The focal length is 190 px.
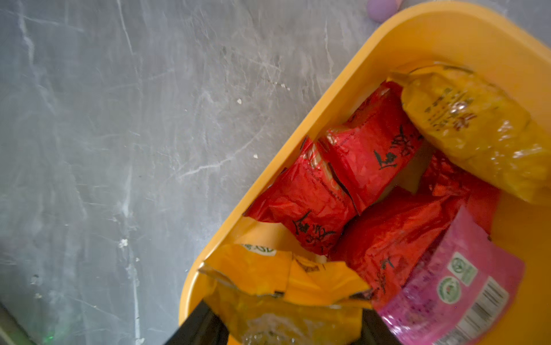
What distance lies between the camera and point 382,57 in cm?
11.9

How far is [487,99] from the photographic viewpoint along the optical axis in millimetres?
97

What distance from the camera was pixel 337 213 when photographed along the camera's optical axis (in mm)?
119

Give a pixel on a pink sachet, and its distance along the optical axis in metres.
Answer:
(453, 281), 0.108 metres

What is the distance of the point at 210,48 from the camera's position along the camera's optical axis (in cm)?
18.2

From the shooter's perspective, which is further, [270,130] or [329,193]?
[270,130]

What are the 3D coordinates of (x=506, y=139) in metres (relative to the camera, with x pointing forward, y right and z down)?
(0.098, 0.115, -0.016)

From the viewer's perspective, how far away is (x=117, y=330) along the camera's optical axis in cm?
17.5

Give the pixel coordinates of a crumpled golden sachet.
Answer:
[283,286]

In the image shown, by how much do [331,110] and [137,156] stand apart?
6.99 inches

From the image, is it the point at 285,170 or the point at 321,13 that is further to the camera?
the point at 321,13

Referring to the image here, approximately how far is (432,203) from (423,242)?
0.022 metres

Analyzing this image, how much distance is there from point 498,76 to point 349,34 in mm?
109

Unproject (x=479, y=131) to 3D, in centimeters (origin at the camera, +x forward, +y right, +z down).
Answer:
(10.1, 10.5, -2.1)

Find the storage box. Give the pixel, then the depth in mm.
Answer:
(447, 36), 113 mm

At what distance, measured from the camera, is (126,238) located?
0.178m

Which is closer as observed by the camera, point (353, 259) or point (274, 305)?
point (274, 305)

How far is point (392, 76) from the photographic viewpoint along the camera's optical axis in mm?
119

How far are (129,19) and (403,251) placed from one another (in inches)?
11.58

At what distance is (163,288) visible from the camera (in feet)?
0.569
